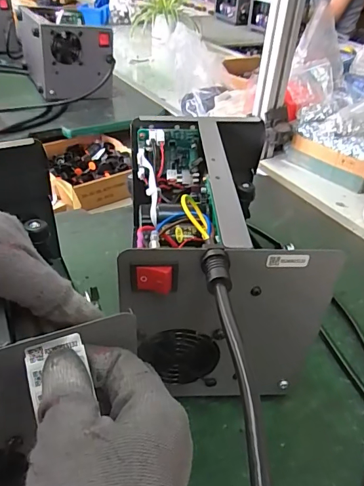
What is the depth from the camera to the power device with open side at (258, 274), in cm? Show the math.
Opposite edges: (230, 118), (230, 396)
Real size across the view ≈ 28.3 cm
Size in pixels = 396 - 118 = 278 px
Focal length ≈ 410 px
Depth = focal length * real size / size in pixels = 410 * 28.3 / 278 = 41.7 cm
